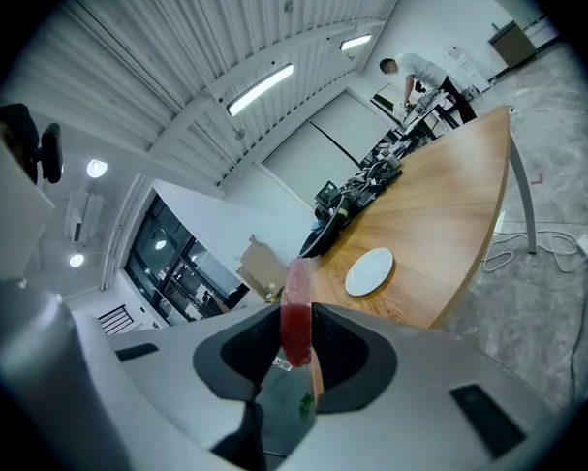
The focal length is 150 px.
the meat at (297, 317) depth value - 0.089 metres
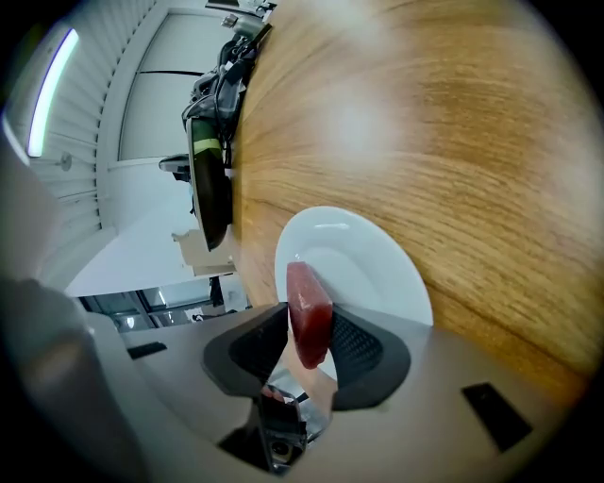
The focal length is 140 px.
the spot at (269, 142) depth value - 0.177 metres
